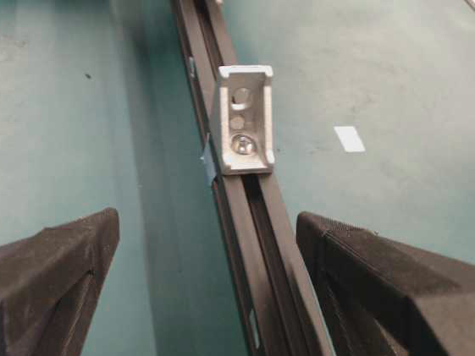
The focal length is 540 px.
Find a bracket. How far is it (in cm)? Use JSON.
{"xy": [245, 119], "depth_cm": 20.3}
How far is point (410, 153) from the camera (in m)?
0.265
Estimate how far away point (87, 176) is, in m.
0.235
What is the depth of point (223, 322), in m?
0.196
